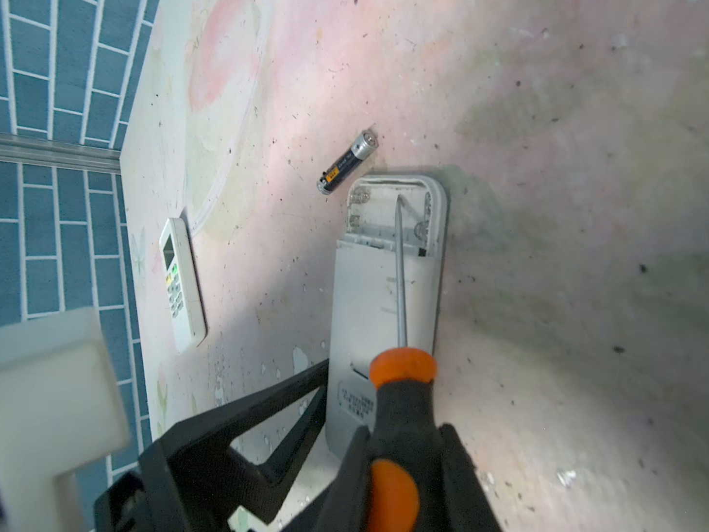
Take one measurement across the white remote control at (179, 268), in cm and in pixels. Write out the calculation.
True size: about 12.9 cm
Opposite edges: (171, 218), (192, 345)
Size in the image = sqrt((192 - 171)^2 + (345 - 218)^2) = 129 px
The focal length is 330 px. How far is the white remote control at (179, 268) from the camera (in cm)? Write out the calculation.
Distance from the camera = focal length * true size / size in the image = 330 * 12.9 / 129 = 33.0 cm
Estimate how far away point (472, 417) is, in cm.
13.2
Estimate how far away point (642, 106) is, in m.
0.094
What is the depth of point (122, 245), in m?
0.632
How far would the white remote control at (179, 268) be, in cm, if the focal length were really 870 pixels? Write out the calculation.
Distance from the camera = focal length * true size / size in the image = 870 * 12.9 / 129 = 87.0 cm
